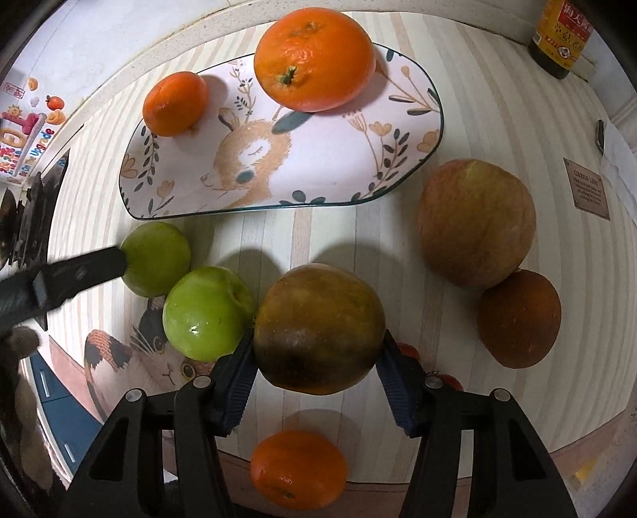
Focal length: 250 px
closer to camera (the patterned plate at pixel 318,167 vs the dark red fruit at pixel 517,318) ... the dark red fruit
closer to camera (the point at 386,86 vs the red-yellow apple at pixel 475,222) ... the red-yellow apple at pixel 475,222
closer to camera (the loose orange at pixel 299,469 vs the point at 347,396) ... the loose orange at pixel 299,469
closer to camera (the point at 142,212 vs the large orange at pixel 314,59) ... the large orange at pixel 314,59
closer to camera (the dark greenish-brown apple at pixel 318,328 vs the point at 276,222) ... the dark greenish-brown apple at pixel 318,328
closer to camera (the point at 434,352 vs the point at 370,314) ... the point at 370,314
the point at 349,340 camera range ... 3.5 inches
